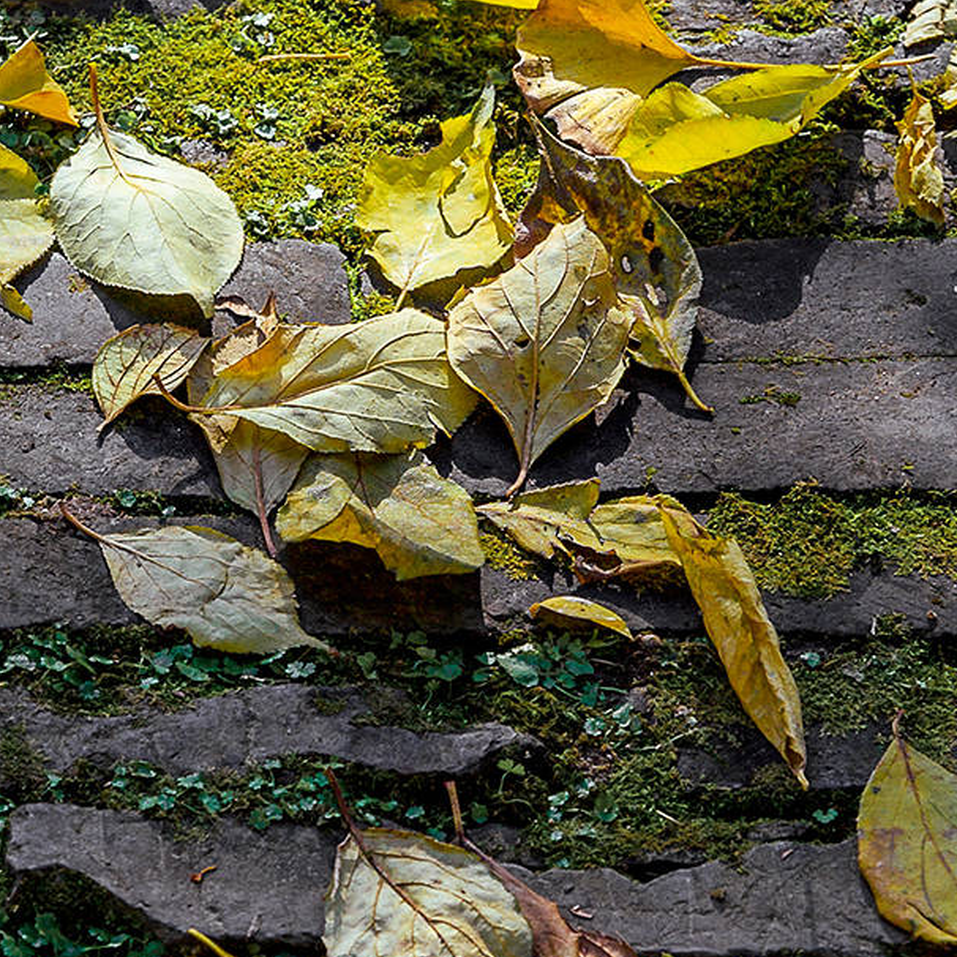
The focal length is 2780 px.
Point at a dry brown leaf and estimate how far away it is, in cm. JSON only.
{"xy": [741, 634], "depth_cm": 62.8}
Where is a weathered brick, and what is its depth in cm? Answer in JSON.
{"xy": [615, 902], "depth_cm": 60.8}
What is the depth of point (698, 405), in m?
0.663
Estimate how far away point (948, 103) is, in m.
0.697
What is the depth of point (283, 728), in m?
0.621
